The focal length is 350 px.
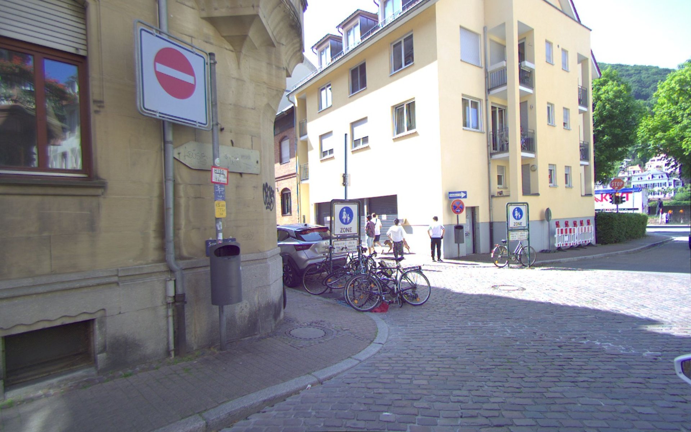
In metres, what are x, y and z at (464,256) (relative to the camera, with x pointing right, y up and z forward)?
(4.47, -1.39, 13.66)

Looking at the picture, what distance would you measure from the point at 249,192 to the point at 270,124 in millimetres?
1349

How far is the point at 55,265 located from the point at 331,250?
588 cm

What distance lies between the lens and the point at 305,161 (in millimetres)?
23857

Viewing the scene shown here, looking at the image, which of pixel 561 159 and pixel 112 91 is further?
pixel 561 159

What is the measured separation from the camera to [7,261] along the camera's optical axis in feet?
10.4

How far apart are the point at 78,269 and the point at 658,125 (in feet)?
161

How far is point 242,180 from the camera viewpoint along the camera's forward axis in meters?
4.94

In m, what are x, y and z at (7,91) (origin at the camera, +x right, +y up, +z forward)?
(-6.81, 2.44, 7.08)

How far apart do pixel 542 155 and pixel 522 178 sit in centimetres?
133

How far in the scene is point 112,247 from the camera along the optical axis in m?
3.79

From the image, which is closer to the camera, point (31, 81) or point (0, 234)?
point (0, 234)

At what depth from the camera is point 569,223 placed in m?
17.1

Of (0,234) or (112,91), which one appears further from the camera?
(112,91)

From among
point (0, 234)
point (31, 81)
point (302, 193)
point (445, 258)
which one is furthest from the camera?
point (302, 193)

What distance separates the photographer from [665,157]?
125 ft

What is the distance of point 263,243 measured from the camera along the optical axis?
17.2 ft

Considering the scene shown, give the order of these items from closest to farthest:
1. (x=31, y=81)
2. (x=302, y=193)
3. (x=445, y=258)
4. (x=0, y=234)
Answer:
(x=0, y=234) → (x=31, y=81) → (x=445, y=258) → (x=302, y=193)

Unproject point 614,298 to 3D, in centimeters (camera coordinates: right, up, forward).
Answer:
(487, -140, 647)

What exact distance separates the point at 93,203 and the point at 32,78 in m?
1.30

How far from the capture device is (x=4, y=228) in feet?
10.4

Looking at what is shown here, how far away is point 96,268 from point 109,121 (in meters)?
1.49

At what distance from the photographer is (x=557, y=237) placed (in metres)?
16.5
